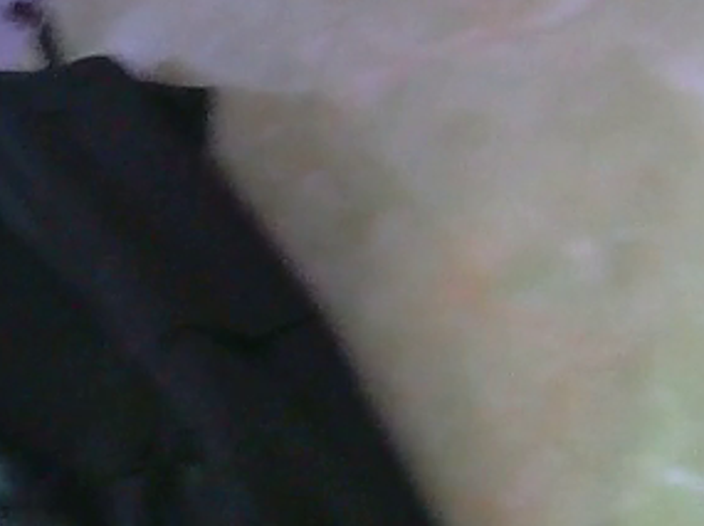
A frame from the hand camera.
**I'd like to know how much farther the spot at pixel [263, 107] is than the spot at pixel [680, 411] from where the camera is. Tell me briefly.**
by 13.7cm

**I'm trying to tell which is farther from the camera, the spot at pixel [616, 70] or the spot at pixel [485, 502]. Tell me briefly.**
Farther: the spot at pixel [485, 502]

**What's the distance to the spot at pixel [240, 450] from the camera position? Tell me briefly.**
Close to 28.4cm.

**Tell which is farther away: the spot at pixel [85, 448] or the spot at pixel [517, 327]. Tell me briefly.**
The spot at pixel [85, 448] sits farther back.

**What is the direct line distance between the spot at pixel [517, 327] and the spot at pixel [240, 450]? Tell me briefly.**
~8.8cm

